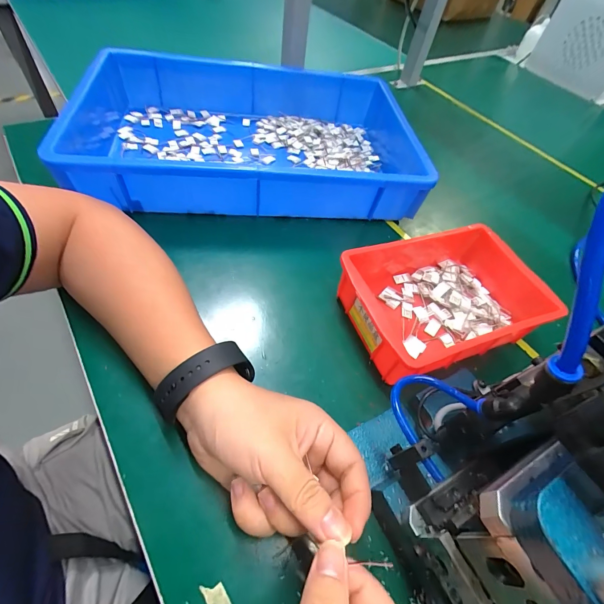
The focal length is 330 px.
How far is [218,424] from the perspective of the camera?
0.21m

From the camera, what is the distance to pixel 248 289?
0.36 meters

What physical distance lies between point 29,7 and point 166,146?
2.336 ft

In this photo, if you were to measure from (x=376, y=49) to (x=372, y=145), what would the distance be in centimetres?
43.2

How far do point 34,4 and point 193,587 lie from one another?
1.16 meters

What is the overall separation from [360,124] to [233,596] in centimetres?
64.8

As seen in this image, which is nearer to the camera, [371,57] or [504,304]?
[504,304]

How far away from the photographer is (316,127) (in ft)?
1.78

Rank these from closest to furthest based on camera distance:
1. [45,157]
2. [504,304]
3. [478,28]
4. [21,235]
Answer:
1. [21,235]
2. [45,157]
3. [504,304]
4. [478,28]

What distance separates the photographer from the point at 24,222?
0.24 meters

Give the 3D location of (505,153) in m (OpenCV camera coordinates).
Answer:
(0.377, -0.275, 0.605)

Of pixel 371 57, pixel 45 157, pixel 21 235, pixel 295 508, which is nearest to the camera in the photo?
pixel 295 508

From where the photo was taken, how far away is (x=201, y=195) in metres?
0.37

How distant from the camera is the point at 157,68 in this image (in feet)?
1.57

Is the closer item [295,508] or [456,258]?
[295,508]

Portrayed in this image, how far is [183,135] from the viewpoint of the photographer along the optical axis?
47.9 centimetres

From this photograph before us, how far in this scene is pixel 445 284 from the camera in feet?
1.24

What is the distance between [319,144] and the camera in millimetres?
519

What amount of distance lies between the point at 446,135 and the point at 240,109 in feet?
1.44

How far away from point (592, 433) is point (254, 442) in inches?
6.40

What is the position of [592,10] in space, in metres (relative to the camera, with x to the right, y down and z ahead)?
(0.691, -0.693, 0.777)

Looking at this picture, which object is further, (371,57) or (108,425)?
(371,57)

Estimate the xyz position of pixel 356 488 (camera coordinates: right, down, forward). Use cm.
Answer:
(3.4, 11.8, 20.6)
